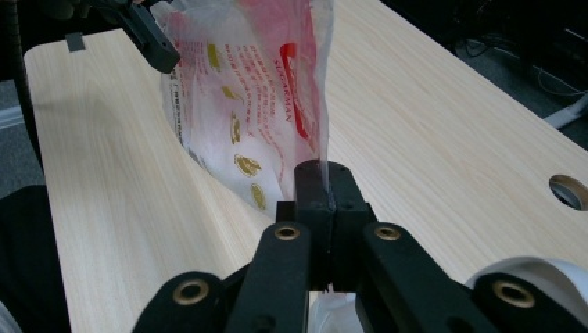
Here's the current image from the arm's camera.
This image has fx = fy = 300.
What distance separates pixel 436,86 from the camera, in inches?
About 18in.
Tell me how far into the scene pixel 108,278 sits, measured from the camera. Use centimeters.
About 27cm.
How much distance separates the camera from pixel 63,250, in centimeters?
About 28cm.
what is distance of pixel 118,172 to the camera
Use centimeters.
About 33cm.
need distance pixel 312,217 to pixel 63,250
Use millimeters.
About 301mm.
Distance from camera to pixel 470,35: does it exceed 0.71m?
Yep.
